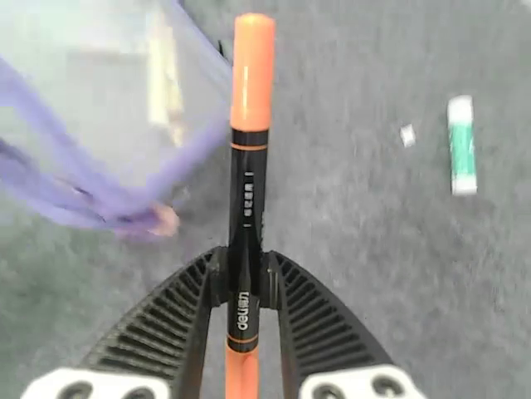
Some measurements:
Please estimate the real-world length of the glue stick, taking its longest visible dimension. Answer in cm.

9.3 cm

Which has the larger distance to the camera, the glue stick or the orange-capped black marker?

The glue stick

Report the depth value at the small white scrap. Answer in cm.

34.3 cm

